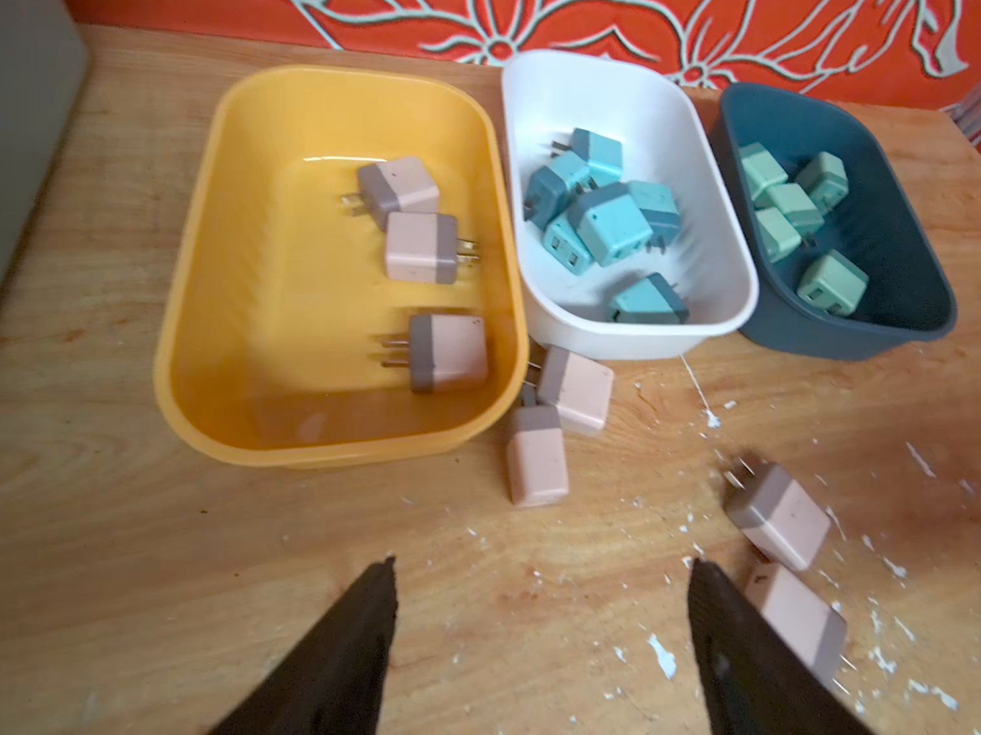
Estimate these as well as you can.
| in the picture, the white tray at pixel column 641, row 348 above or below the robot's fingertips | Above |
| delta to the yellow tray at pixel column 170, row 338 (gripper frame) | Left 16 cm, up 0 cm, forward 11 cm |
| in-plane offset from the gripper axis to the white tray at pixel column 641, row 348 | Right 7 cm, down 4 cm |
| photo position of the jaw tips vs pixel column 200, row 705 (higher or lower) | Higher |
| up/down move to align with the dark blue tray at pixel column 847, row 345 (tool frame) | Down 6 cm |
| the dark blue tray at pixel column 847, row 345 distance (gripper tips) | 32 cm |
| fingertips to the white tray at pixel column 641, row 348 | 20 cm |
